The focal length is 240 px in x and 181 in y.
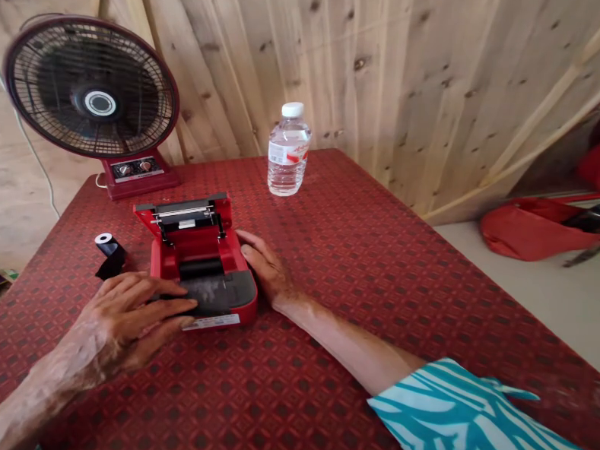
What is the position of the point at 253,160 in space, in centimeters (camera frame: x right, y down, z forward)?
(-12.2, -23.3, 66.2)

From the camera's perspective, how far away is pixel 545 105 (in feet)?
3.75

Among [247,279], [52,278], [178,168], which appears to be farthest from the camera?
[178,168]

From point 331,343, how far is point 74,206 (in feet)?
2.02

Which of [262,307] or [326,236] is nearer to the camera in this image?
[262,307]

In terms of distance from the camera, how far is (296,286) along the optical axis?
1.059ft

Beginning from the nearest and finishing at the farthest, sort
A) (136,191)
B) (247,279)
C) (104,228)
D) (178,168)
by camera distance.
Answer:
(247,279), (104,228), (136,191), (178,168)

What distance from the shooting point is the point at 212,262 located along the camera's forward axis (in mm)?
343

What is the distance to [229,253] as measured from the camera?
317mm

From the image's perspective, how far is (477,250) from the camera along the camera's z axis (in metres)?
1.66

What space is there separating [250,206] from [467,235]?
4.830ft

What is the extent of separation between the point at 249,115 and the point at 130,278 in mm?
713

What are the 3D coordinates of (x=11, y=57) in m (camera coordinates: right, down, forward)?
(-0.417, -0.340, 0.229)

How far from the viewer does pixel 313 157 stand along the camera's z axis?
689mm

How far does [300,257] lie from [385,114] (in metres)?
0.76

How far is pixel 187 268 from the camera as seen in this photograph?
1.096 feet

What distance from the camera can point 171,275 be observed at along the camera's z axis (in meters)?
0.29

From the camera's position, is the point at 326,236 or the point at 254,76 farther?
the point at 254,76

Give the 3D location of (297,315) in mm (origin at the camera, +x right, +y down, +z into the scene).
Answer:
(-6, 141, 310)

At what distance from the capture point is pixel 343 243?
0.47m

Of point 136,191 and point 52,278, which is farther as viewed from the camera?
point 136,191

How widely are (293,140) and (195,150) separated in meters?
0.45

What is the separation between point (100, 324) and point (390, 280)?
379 mm
